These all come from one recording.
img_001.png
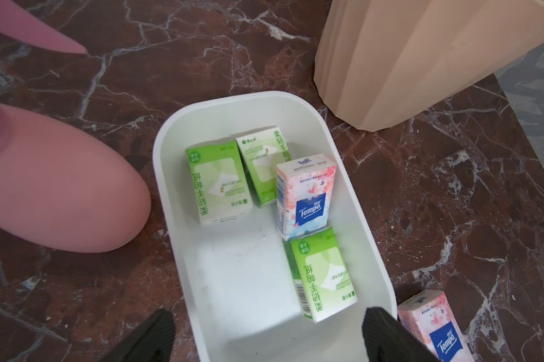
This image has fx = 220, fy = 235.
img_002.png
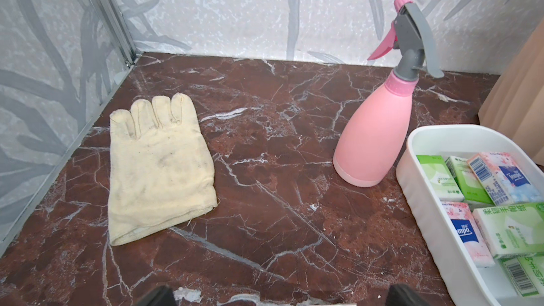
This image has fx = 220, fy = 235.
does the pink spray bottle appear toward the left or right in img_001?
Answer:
left
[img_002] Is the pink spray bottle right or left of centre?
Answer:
right
